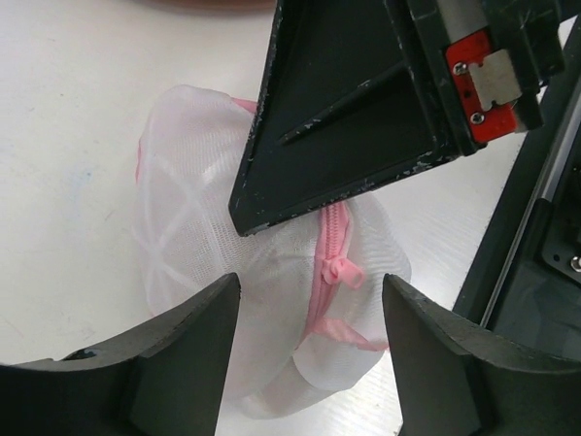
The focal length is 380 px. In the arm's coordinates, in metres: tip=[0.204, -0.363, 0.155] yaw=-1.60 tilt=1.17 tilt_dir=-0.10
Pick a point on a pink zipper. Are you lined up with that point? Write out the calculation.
Pink zipper: pixel (335, 269)
Spot straight below the gripper: (308, 283)
Gap right in the image: about 0.007 m
Gap up in the image: about 0.002 m
Image right, in the arm's axes = (cos(yaw), sin(yaw)) = (cos(-1.60), sin(-1.60)) = (-0.029, -1.000)
Image up, in the arm's axes = (-sin(yaw), cos(yaw)) = (1.000, -0.029)
Move = gap right * image right + gap up * image up = 0.007 * (-0.029, -1.000) + 0.002 * (1.000, -0.029) = (0.002, -0.007) m
New position = tip + move = (0.204, -0.363) + (0.002, -0.007) = (0.206, -0.370) m
Distance to move = sqrt(0.002^2 + (-0.007)^2) = 0.007 m
Lined up (within 0.02 m)? 0.007 < 0.02, so yes
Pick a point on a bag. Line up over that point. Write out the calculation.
Bag: pixel (195, 143)
Spot straight below the gripper: (308, 283)
Gap right in the image: about -0.048 m
Gap up in the image: about 0.056 m
Image right, in the arm's axes = (cos(yaw), sin(yaw)) = (cos(-1.60), sin(-1.60)) = (-0.029, -1.000)
Image up, in the arm's axes = (-sin(yaw), cos(yaw)) = (1.000, -0.029)
Move = gap right * image right + gap up * image up = -0.048 * (-0.029, -1.000) + 0.056 * (1.000, -0.029) = (0.057, 0.046) m
New position = tip + move = (0.204, -0.363) + (0.057, 0.046) = (0.261, -0.317) m
Distance to move = sqrt(0.057^2 + 0.046^2) = 0.073 m
Lined up to begin with (within 0.02 m)? 0.073 >= 0.02, so no
